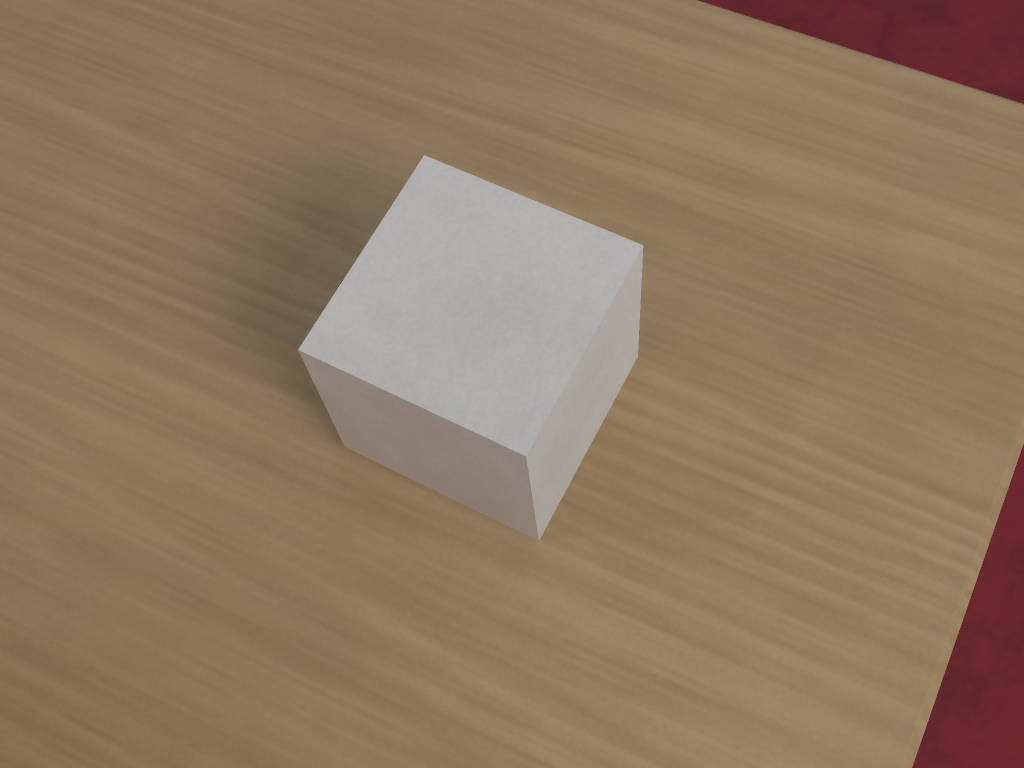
distance from camera to the spot at pixel <413, 235> (inches)	8.4
the spot at pixel <455, 270> depth estimate (inches)	8.3
depth to the block located at <479, 343> (inches)	8.0
